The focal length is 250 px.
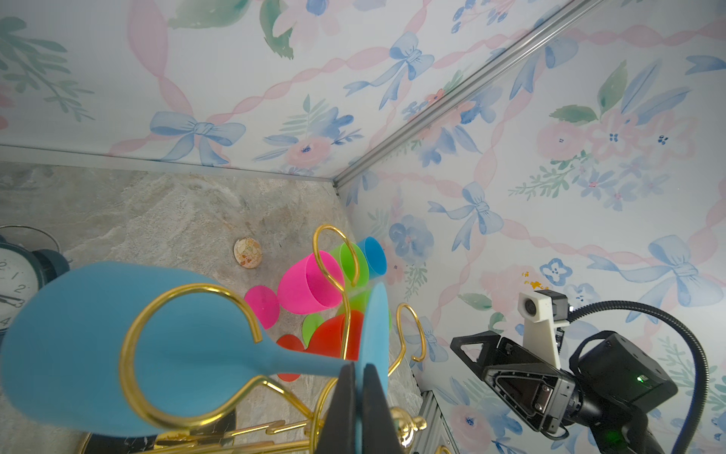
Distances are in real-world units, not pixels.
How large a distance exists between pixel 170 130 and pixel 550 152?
794 millimetres

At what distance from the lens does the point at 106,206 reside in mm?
343

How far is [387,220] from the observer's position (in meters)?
0.850

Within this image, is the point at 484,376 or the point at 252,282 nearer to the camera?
the point at 484,376

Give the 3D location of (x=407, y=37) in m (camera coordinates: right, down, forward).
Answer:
(0.088, -0.323, 0.448)

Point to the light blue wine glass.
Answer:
[98, 346]

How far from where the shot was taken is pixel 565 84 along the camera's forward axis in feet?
1.944

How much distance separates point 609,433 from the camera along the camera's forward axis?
0.320 m

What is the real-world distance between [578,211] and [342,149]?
60.4cm

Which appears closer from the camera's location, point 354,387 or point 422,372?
point 354,387

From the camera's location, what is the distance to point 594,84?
1.863ft

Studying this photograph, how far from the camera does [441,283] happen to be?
78.0 cm

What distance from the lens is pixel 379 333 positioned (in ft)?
0.379

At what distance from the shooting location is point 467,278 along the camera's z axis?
0.742m

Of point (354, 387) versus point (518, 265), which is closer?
point (354, 387)

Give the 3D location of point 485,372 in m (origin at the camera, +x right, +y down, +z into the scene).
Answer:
(0.146, 0.148, 0.289)

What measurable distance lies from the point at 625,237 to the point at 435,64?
0.550 metres

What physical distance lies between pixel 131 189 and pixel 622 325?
99.0cm
